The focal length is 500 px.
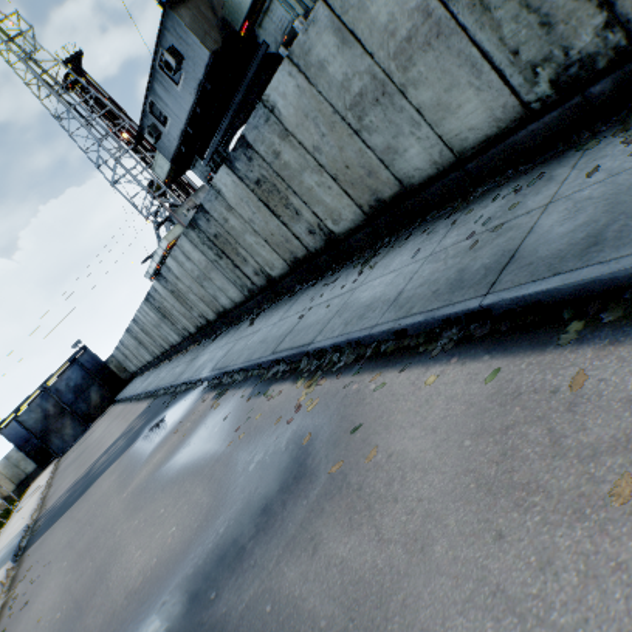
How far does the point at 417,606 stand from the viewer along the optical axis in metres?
2.73

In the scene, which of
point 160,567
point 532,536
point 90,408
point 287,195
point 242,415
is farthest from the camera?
point 90,408

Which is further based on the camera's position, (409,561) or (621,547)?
(409,561)

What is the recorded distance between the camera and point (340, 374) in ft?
21.1

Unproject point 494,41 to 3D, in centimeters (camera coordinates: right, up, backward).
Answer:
(201, 313, -587)

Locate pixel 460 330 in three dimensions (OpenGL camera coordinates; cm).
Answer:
(136, -15, -484)

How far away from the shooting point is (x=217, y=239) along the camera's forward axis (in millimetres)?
14106

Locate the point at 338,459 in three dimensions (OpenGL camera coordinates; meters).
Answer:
(0.19, -1.35, -4.68)

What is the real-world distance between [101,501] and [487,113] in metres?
11.9

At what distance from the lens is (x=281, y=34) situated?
45.9 ft

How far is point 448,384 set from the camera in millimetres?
4284

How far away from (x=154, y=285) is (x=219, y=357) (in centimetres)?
854

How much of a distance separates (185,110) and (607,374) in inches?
665

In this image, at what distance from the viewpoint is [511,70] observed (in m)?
6.00

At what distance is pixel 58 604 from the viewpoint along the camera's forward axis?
7858 mm

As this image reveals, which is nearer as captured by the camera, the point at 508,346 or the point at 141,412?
the point at 508,346

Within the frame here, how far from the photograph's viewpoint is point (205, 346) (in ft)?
66.8

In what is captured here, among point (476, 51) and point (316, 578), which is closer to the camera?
point (316, 578)

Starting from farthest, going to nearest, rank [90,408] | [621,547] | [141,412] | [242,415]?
[90,408]
[141,412]
[242,415]
[621,547]

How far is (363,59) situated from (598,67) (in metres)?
2.95

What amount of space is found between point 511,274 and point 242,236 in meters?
9.44

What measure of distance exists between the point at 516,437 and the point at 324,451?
7.40 feet

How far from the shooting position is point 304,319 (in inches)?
379
